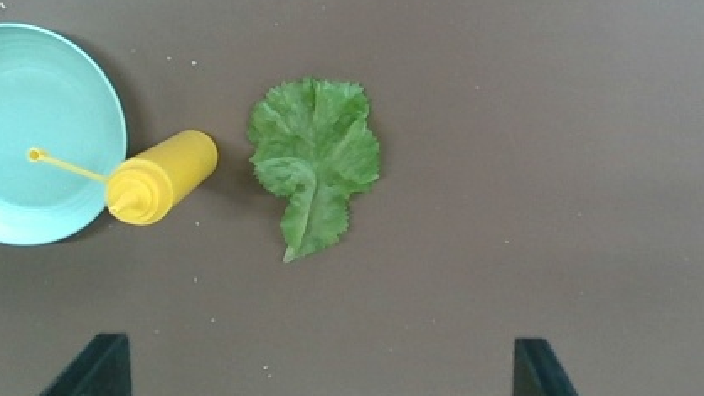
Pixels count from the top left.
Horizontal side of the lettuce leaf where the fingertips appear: right
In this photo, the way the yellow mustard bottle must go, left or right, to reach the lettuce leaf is right.
